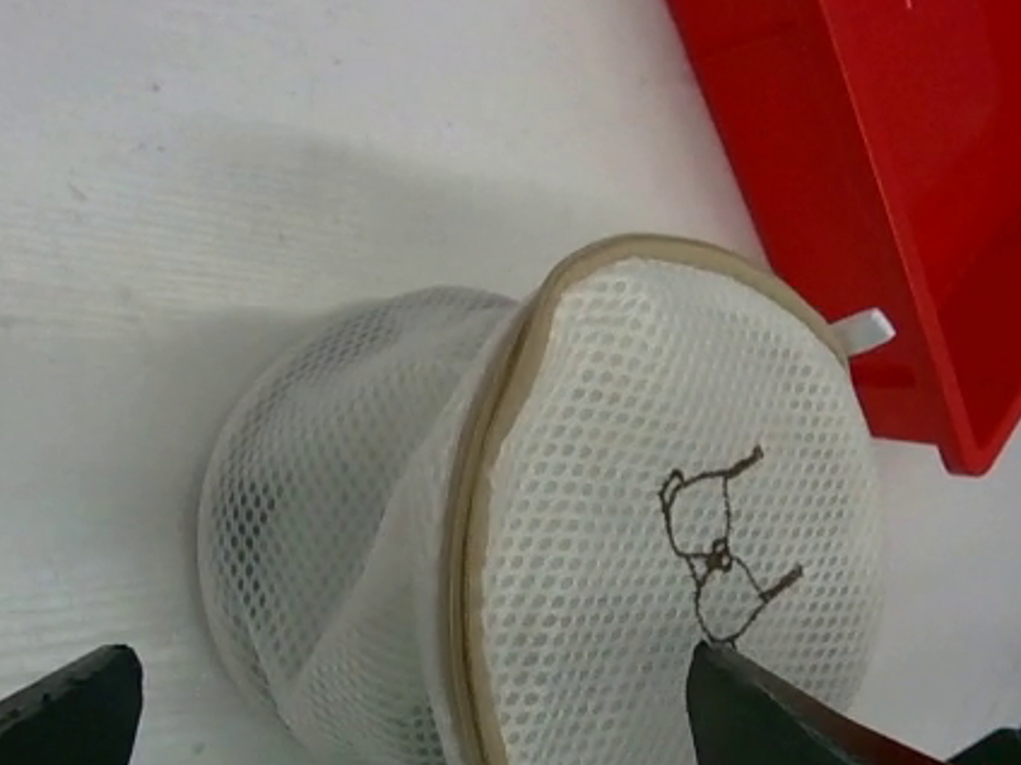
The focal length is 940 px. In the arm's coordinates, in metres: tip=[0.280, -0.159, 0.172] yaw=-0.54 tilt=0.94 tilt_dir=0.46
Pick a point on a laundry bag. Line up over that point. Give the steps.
Laundry bag: at (487, 508)
Going straight down, the gripper lands at: (118, 544)
Error right in the image ≈ 0.043 m
Error up in the image ≈ 0.019 m
Image right, in the arm's axes = (cos(yaw), sin(yaw)) = (cos(-0.54), sin(-0.54)) = (0.858, -0.514)
Image up, in the arm's axes = (-sin(yaw), cos(yaw)) = (0.514, 0.858)
Move = error right * image right + error up * image up = 0.043 * (0.858, -0.514) + 0.019 * (0.514, 0.858) = (0.047, -0.006) m
Goal = tip + move = (0.280, -0.159) + (0.047, -0.006) = (0.327, -0.165) m
Distance to move = sqrt(0.047^2 + (-0.006)^2) = 0.047 m
Lined up before moving (within 0.02 m)? 0.047 >= 0.02, so no
